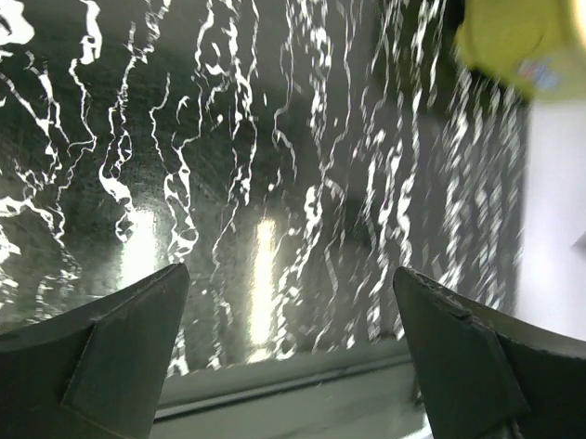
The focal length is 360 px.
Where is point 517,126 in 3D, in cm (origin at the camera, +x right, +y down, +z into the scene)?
(45.9, -19.0, 73.2)

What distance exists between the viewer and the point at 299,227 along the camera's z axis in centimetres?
42.8

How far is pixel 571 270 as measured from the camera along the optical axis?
0.74 metres

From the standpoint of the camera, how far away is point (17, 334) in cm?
7.5

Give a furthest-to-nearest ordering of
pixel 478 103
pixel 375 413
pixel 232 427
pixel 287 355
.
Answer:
1. pixel 478 103
2. pixel 375 413
3. pixel 287 355
4. pixel 232 427

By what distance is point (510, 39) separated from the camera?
1.748 feet

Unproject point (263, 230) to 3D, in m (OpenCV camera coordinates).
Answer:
(-0.033, 0.012, 0.399)

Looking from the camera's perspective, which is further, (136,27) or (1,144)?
(136,27)

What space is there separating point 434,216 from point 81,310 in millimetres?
562

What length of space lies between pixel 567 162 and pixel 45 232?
2.995 ft

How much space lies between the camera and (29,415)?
0.212 ft

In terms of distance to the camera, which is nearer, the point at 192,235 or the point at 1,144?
the point at 1,144

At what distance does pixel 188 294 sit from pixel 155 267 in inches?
1.70

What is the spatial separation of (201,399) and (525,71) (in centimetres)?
68.4

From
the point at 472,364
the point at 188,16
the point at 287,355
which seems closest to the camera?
the point at 472,364

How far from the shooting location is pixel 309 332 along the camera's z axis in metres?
0.44

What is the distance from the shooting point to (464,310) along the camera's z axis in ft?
0.31

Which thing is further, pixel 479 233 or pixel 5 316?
pixel 479 233

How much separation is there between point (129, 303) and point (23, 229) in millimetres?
244

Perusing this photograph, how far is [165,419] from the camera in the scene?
1.146 ft

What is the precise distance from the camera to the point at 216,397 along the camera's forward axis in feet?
1.25

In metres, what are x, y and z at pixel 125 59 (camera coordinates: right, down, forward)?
(-0.145, -0.138, 0.314)

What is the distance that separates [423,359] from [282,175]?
1.029 ft
